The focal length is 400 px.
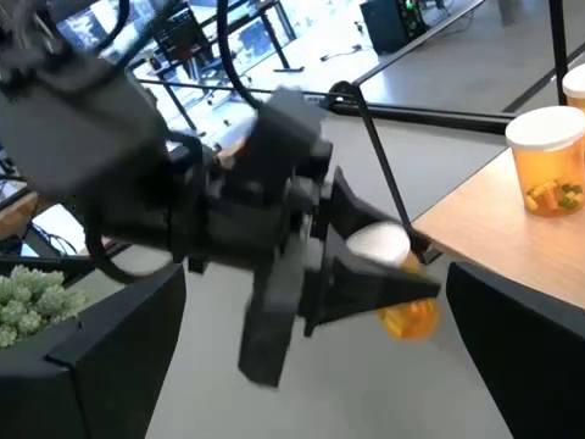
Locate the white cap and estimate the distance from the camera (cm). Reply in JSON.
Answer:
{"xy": [380, 244], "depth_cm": 23.4}

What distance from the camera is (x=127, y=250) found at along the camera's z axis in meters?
0.667

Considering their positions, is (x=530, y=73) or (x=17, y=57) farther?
(x=530, y=73)

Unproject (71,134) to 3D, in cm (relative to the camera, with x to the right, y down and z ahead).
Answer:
(-8.8, -3.4, 15.7)

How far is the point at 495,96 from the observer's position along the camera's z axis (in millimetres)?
2018

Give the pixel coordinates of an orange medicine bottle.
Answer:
(408,314)

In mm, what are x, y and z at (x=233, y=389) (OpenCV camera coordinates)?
(-53, 152, 356)

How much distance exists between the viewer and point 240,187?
0.656 feet

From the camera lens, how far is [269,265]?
0.621ft

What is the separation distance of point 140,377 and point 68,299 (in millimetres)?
453

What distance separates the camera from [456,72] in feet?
7.943

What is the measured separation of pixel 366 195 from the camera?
19.46 inches

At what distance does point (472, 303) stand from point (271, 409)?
0.270 m

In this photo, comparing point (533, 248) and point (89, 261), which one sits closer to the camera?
point (533, 248)

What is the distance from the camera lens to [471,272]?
10.1 cm

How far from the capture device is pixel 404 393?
0.290m

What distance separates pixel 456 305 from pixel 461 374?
8.20 inches

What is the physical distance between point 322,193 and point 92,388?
0.198m

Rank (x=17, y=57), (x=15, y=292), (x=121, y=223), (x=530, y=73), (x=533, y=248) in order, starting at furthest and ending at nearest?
(x=530, y=73) > (x=15, y=292) > (x=533, y=248) > (x=121, y=223) > (x=17, y=57)
